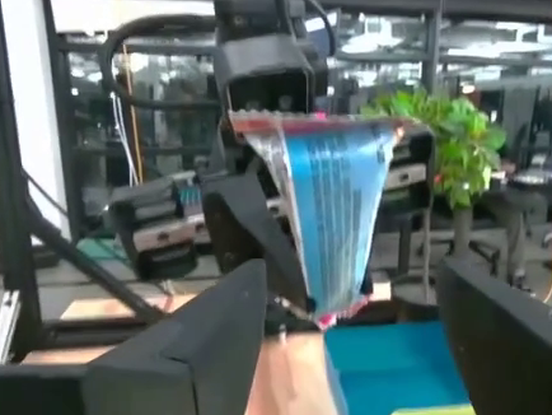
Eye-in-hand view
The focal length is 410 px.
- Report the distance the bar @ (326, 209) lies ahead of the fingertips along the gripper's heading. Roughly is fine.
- 2 centimetres or so.
